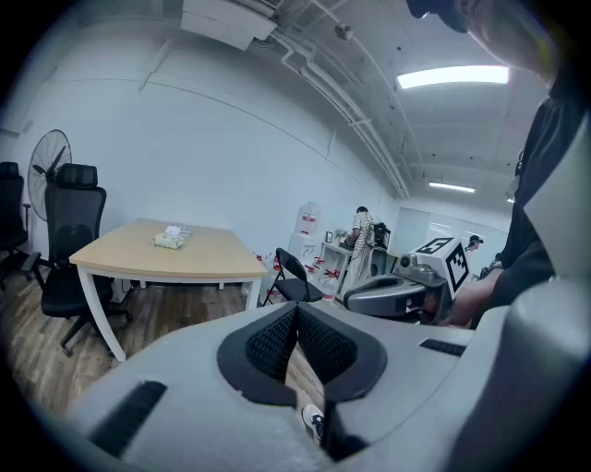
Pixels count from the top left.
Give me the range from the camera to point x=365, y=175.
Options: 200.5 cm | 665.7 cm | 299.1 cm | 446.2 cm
299.1 cm
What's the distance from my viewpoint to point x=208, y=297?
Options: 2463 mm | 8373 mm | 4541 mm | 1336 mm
1336 mm
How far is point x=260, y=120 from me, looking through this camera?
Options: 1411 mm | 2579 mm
1411 mm
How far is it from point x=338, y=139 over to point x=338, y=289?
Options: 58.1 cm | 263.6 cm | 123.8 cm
263.6 cm
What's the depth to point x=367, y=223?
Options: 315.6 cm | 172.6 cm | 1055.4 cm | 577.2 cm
172.6 cm
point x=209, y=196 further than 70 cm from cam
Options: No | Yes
Yes
